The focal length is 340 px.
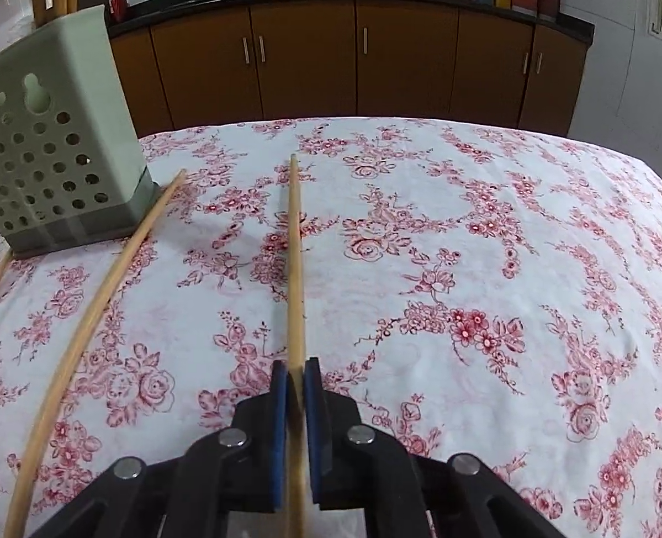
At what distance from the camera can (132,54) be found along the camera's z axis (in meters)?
0.920

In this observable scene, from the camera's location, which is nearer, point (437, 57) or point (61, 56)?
point (61, 56)

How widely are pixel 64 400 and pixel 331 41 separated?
1.297 m

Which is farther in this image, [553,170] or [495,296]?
[553,170]

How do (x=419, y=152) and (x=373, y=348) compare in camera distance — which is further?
(x=419, y=152)

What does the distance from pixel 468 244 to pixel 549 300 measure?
2.22 inches

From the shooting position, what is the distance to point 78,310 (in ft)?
0.472

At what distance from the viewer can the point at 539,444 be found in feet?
0.340

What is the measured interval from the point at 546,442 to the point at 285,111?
134.8 cm

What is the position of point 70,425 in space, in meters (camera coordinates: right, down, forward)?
(-0.110, 0.067, 0.102)

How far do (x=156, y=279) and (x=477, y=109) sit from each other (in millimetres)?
1517

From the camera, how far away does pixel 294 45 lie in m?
1.036

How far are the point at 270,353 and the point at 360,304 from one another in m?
0.046

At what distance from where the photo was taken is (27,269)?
166 mm

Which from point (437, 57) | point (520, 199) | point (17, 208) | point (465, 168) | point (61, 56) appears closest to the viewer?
point (61, 56)

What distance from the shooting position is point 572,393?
117mm

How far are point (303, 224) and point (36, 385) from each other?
17.0 cm

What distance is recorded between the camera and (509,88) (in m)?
1.193

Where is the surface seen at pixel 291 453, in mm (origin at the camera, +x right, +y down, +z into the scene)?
(-13, 63, 104)

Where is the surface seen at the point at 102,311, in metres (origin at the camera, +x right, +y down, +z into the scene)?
(-0.116, 0.021, 0.145)

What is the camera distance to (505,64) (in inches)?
43.79

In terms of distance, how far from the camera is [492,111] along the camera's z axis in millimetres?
1285

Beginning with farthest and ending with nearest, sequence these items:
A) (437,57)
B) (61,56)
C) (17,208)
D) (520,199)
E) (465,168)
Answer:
(437,57)
(465,168)
(520,199)
(17,208)
(61,56)
